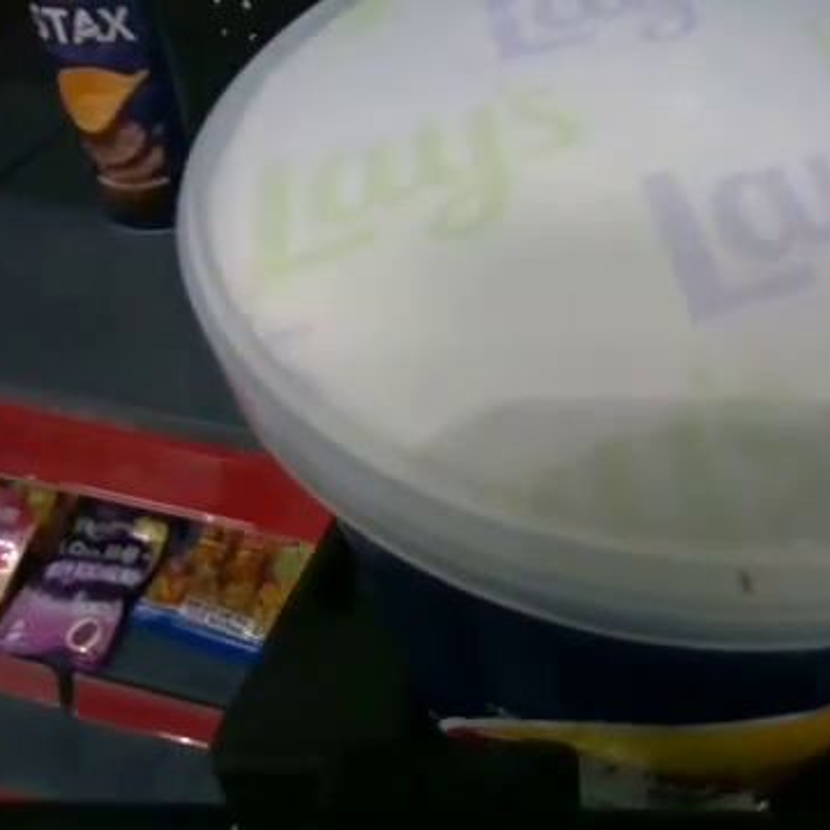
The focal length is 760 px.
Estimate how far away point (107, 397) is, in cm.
36.9
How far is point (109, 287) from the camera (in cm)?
43.1
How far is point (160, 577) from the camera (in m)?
0.724
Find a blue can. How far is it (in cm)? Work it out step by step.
Position in the image: (114, 114)
Endpoints: (73, 124), (173, 88)
Span in pixels = sqrt((173 - 73)**2 + (124 - 88)**2) = 106 px
True span ~ 5.8 cm
Distance = focal length * true span / span in pixels = 760 * 5.8 / 106 = 41.6 cm
